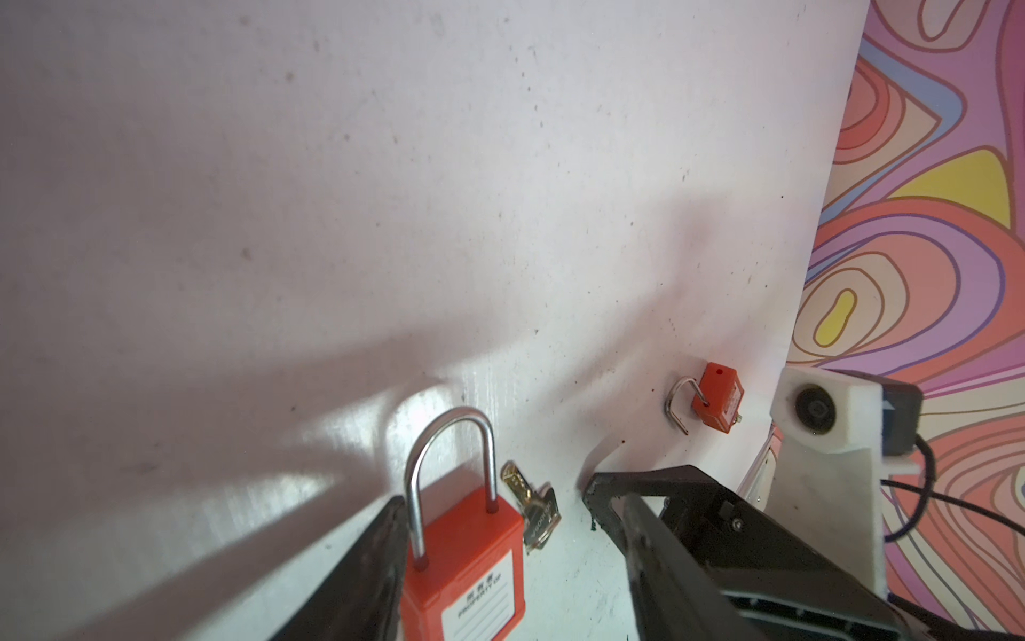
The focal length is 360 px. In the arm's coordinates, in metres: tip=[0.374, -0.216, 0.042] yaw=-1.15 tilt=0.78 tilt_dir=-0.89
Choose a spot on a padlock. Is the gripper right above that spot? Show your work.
Padlock: pixel (464, 584)
Where the gripper would land: (445, 462)
Error right in the image ≈ -0.007 m (as if seen from straight overhead; perspective puts the point's pixel right of the landing spot)
Error up in the image ≈ -0.024 m
Image right, in the arm's axes = (cos(yaw), sin(yaw)) = (cos(-1.15), sin(-1.15)) = (0.408, -0.913)
Image up, in the arm's axes = (-sin(yaw), cos(yaw)) = (0.913, 0.408)
Move = error right × image right + error up × image up = -0.007 × (0.408, -0.913) + (-0.024) × (0.913, 0.408) = (-0.025, -0.003) m
Goal = tip + move = (0.374, -0.216) + (-0.025, -0.003) = (0.349, -0.219) m
Distance to move = √((-0.025)² + (-0.003)²) = 0.025 m
Lined up (within 0.02 m)? 0.025 ≥ 0.02, so no
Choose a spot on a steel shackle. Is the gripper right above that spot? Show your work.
Steel shackle: pixel (457, 415)
Where the gripper would land: (445, 462)
Error right in the image ≈ 0.001 m
Error up in the image ≈ 0.017 m
Image right, in the arm's axes = (cos(yaw), sin(yaw)) = (cos(-1.15), sin(-1.15)) = (0.408, -0.913)
Image up, in the arm's axes = (-sin(yaw), cos(yaw)) = (0.913, 0.408)
Move = error right × image right + error up × image up = 0.001 × (0.408, -0.913) + 0.017 × (0.913, 0.408) = (0.016, 0.006) m
Goal = tip + move = (0.374, -0.216) + (0.016, 0.006) = (0.390, -0.210) m
Distance to move = √(0.016² + 0.006²) = 0.017 m
Lined up (within 0.02 m)? 0.017 < 0.02, so yes
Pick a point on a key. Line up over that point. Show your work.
Key: pixel (538, 506)
Where the gripper would land: (445, 462)
Error right in the image ≈ 0.043 m
Error up in the image ≈ -0.043 m
Image right, in the arm's axes = (cos(yaw), sin(yaw)) = (cos(-1.15), sin(-1.15)) = (0.408, -0.913)
Image up, in the arm's axes = (-sin(yaw), cos(yaw)) = (0.913, 0.408)
Move = error right × image right + error up × image up = 0.043 × (0.408, -0.913) + (-0.043) × (0.913, 0.408) = (-0.022, -0.057) m
Goal = tip + move = (0.374, -0.216) + (-0.022, -0.057) = (0.352, -0.273) m
Distance to move = √((-0.022)² + (-0.057)²) = 0.061 m
Lined up before moving (within 0.02 m)? 0.061 ≥ 0.02, so no
